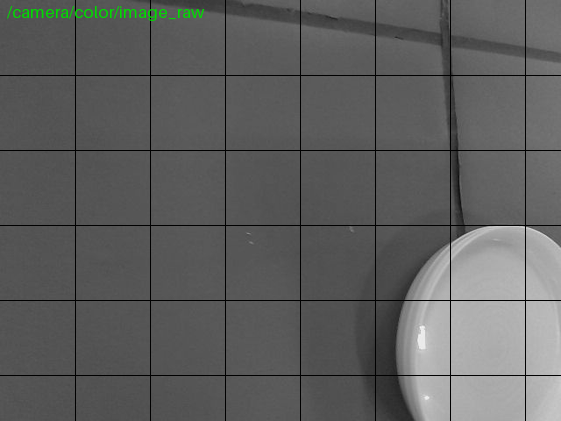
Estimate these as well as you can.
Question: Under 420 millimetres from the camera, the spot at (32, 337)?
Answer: yes

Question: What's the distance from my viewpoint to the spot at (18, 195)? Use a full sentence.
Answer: In camera coordinates, the spot at (18, 195) has a depth of 220 millimetres.

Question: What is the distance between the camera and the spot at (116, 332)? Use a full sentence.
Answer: From the viewpoint of this photo, the spot at (116, 332) is 233 millimetres away.

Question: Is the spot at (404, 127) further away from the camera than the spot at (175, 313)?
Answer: yes

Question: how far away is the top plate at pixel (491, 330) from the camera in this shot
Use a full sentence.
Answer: Looking through the camera, the top plate at pixel (491, 330) is about 319 millimetres away.

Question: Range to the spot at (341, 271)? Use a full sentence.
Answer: From the lens, the spot at (341, 271) is about 286 millimetres away.

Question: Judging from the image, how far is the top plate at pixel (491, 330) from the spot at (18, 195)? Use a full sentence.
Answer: The top plate at pixel (491, 330) and the spot at (18, 195) sit about 333 millimetres from each other.

